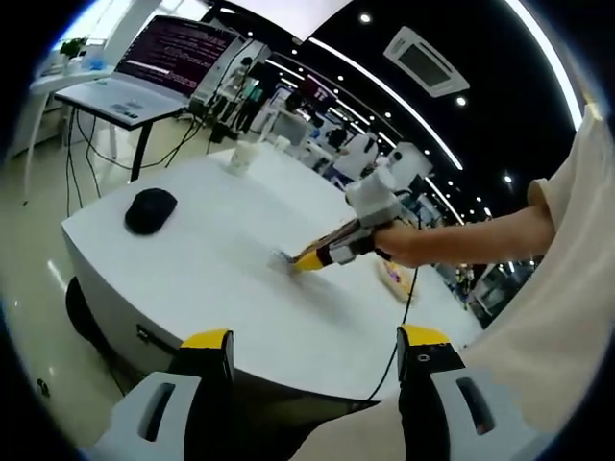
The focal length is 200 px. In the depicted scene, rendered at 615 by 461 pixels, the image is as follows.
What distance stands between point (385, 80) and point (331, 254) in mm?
4225

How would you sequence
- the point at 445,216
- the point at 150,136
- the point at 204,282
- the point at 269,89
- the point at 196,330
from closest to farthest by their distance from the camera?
the point at 196,330 < the point at 204,282 < the point at 150,136 < the point at 269,89 < the point at 445,216

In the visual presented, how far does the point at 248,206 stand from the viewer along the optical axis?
0.444 m

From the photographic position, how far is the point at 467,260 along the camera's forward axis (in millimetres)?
238

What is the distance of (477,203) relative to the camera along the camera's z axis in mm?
4075

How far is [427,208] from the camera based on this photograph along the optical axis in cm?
481.1

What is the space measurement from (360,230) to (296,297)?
0.149 meters

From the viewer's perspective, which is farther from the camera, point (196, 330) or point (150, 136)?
point (150, 136)

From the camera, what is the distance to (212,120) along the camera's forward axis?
3.126 meters

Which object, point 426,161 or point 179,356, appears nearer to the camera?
point 179,356

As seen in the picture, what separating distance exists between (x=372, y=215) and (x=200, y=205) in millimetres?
301

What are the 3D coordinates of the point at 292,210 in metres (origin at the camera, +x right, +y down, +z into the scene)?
(-0.054, -0.069, 0.570)

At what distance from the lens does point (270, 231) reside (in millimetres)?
421

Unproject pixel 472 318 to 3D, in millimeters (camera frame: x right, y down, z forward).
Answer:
(1418, 732, 1267)

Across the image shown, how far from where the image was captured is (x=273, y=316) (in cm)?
26.4

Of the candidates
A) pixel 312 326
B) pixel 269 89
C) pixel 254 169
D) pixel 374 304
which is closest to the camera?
pixel 312 326

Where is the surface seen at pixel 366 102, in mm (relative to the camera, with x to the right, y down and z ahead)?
(1520, -3682, 4614)

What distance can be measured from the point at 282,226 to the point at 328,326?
25.1cm

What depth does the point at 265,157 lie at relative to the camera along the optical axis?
0.826 meters

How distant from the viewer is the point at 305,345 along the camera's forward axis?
0.839 ft

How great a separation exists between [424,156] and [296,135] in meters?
4.691

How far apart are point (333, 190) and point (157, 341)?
1.115m

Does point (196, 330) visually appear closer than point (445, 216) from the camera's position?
Yes

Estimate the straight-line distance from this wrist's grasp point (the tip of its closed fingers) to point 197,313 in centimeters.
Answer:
15.2

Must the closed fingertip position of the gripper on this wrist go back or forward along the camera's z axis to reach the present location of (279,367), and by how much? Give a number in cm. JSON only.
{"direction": "forward", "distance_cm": 8.2}

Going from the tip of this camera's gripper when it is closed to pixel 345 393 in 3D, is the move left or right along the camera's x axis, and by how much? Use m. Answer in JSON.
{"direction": "right", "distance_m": 0.050}

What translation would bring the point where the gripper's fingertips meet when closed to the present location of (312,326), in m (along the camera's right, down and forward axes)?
(0.004, 0.090, 0.169)
